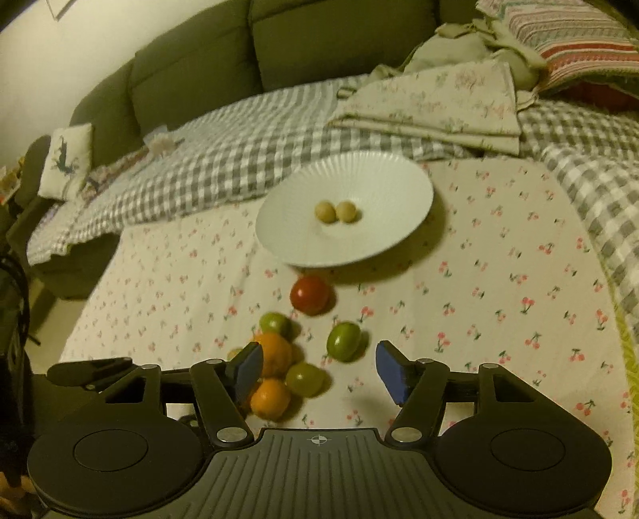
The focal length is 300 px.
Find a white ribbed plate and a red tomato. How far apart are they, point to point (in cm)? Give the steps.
White ribbed plate: pixel (383, 187), depth ≈ 35.9 cm
Red tomato: pixel (310, 294), depth ≈ 28.0 cm
Offset in the image plane ≈ 15.6 cm
Depth offset = 35.9 − 28.0 = 7.9 cm
Straight-line distance = √(offset in the image plane² + depth offset²) = √(15.6² + 7.9²) = 17.5 cm
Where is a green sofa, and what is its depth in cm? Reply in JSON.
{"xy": [279, 52], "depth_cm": 71.2}
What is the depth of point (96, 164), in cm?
100.2
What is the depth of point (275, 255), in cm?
30.4
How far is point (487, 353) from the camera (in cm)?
21.0
